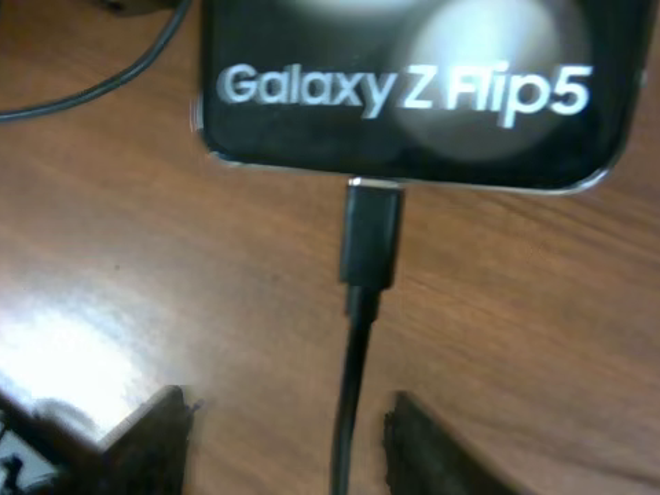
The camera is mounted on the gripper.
Along the camera's viewing axis, pixel (425, 327) is 324 mm out.
Along the camera's viewing axis, pixel (604, 131) is 65 mm out.
Along the camera's viewing axis, pixel (134, 453) is 62 mm out.
Along the camera's viewing axis, pixel (326, 123) is 74 mm out.
Along the camera's viewing axis, pixel (337, 120) is 74 mm out.
